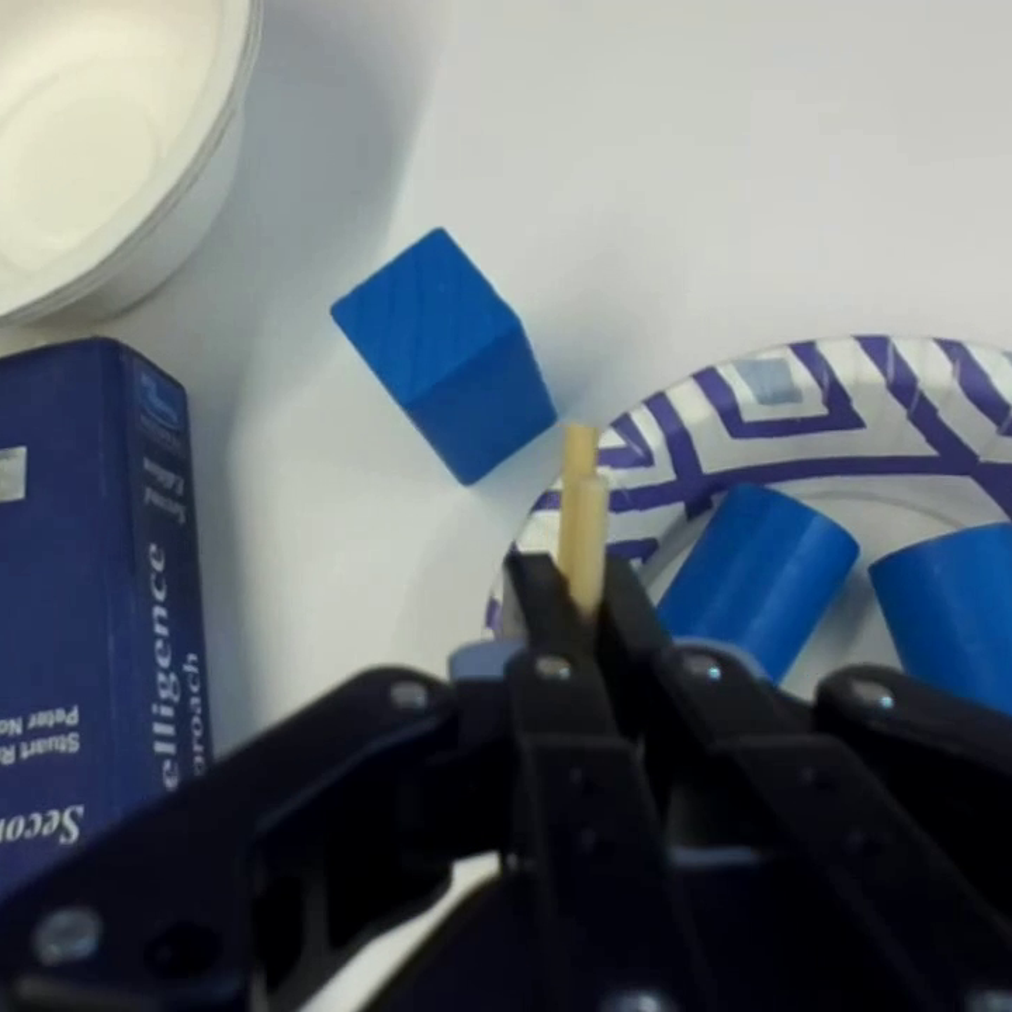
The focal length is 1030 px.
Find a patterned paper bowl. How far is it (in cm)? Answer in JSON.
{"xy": [933, 437], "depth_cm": 21.2}
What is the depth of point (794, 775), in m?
0.10
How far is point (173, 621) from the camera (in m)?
0.25
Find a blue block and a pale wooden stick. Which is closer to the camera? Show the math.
Blue block: at (427, 321), depth ≈ 20.7 cm
Pale wooden stick: at (589, 489), depth ≈ 15.8 cm
Compare the depths: 15.8 < 20.7
Answer: pale wooden stick
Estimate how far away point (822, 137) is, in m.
0.25
